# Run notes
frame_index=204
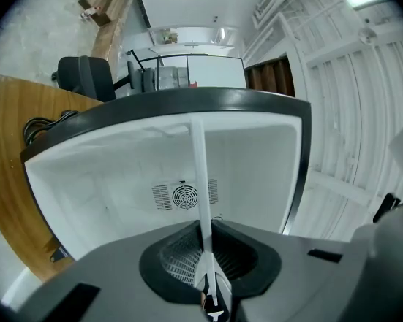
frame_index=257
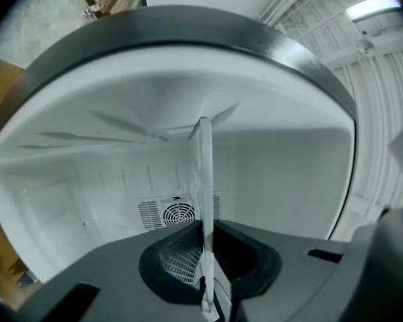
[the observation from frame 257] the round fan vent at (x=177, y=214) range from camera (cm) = 24
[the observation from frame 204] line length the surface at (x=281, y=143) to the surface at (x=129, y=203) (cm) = 41
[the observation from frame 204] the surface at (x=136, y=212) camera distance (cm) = 31
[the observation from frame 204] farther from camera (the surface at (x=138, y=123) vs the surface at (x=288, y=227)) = surface at (x=288, y=227)
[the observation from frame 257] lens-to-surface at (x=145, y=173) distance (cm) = 23
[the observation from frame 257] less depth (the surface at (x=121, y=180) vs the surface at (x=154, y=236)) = surface at (x=154, y=236)
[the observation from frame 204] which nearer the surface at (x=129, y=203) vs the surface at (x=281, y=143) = surface at (x=281, y=143)
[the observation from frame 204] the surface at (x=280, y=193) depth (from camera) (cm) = 13
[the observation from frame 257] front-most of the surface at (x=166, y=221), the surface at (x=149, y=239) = surface at (x=149, y=239)
